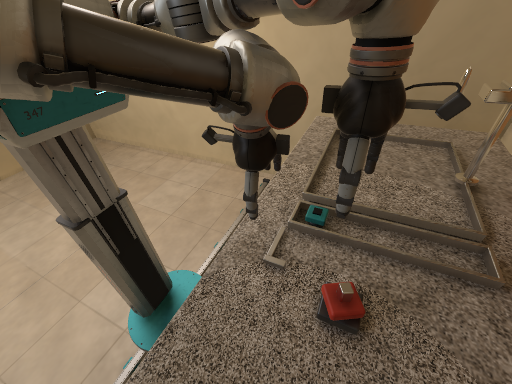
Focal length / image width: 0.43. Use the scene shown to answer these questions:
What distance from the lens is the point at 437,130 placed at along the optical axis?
1247mm

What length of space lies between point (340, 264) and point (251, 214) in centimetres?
36.1

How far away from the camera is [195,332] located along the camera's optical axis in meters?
0.525

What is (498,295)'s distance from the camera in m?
0.548

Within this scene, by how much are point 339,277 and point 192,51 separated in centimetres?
60.9

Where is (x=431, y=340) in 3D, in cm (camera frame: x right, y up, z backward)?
(37.0, -31.3, -48.4)

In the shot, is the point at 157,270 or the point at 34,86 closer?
the point at 34,86

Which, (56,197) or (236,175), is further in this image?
(236,175)

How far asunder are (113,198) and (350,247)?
85.0 cm

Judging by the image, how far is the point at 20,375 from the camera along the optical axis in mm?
1243

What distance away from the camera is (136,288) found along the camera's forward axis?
1076mm

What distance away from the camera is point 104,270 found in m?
0.937

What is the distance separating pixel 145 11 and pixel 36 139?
0.367 metres

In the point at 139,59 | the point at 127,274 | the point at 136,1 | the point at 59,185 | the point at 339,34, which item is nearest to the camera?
the point at 139,59

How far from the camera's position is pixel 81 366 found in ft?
4.128

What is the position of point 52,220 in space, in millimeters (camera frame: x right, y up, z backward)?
(-1972, -276, -2226)

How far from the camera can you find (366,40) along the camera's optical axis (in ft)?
0.743

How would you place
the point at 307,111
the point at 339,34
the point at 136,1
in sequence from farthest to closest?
the point at 307,111
the point at 339,34
the point at 136,1

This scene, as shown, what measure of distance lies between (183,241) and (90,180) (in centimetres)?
121.8

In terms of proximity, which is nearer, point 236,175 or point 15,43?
point 15,43

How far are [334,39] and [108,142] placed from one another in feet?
11.458

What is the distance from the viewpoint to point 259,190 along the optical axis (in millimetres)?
2332

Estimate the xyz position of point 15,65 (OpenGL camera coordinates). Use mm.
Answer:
(-131, 69, -125)
